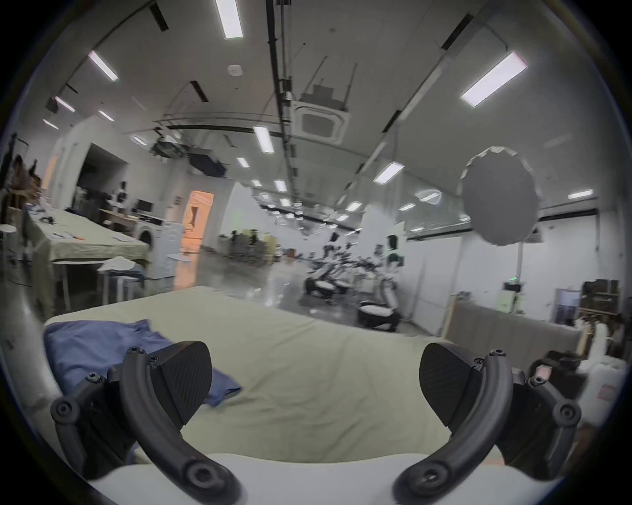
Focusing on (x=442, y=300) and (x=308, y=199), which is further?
(x=308, y=199)

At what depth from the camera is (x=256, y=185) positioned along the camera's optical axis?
28.539ft

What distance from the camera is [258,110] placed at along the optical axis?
4.855 metres

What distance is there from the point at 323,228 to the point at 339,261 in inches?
205.90

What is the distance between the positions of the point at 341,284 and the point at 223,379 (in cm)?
512.1

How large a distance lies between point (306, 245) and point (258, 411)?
833.6 cm

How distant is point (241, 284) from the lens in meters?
3.722

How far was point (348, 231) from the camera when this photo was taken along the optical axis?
29.995ft

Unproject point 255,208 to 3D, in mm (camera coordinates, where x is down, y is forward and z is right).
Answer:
(-2149, 8485, -2916)

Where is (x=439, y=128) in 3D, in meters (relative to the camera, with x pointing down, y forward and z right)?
(-3.609, 3.789, 3.552)

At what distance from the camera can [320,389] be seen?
486 mm

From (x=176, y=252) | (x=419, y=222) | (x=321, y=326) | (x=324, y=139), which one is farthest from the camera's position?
(x=419, y=222)

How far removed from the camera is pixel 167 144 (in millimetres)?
4679

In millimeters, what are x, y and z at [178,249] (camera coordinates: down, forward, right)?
(-64, 2427, -2162)

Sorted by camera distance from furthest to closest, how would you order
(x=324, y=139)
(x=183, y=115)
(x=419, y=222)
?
(x=419, y=222)
(x=183, y=115)
(x=324, y=139)

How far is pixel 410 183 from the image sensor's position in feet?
24.299

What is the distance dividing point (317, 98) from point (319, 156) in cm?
522.6

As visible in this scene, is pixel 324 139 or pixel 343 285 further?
pixel 343 285

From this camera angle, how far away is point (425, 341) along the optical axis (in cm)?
112.8

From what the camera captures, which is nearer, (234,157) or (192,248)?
(192,248)

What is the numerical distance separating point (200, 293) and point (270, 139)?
173.28 inches

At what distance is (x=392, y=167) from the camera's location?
404.1cm

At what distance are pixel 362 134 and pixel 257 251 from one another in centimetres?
578.1
